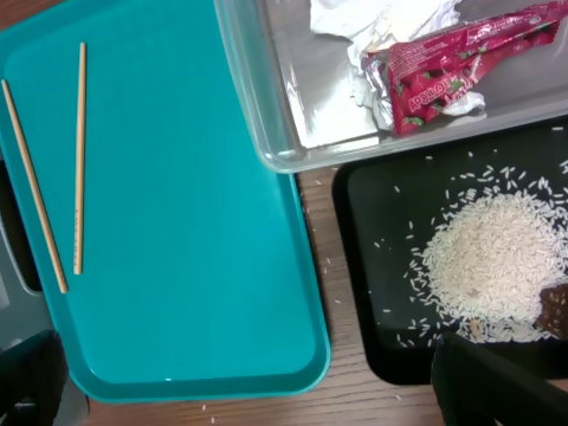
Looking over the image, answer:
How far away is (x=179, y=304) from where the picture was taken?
386 millimetres

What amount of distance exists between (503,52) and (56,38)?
1.284 ft

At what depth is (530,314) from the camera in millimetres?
322

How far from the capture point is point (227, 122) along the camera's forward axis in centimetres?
34.4

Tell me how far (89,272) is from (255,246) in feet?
0.634

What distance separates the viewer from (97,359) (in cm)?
42.0

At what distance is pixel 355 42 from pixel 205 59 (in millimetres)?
131

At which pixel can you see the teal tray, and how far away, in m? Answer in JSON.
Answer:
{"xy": [192, 260], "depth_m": 0.375}

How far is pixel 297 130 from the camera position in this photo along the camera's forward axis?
0.328 meters

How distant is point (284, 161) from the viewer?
0.308m

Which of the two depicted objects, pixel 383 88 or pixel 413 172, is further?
pixel 413 172

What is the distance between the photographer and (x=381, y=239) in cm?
33.5

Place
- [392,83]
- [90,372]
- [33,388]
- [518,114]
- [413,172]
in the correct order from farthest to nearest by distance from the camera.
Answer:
[90,372], [413,172], [518,114], [392,83], [33,388]

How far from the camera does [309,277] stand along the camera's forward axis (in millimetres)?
348

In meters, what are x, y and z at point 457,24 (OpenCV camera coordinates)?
(0.117, -0.129, 0.271)

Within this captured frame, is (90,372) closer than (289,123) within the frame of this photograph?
No

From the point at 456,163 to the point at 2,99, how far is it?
1.458 feet

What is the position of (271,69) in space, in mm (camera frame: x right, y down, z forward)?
(-11, -119, 318)
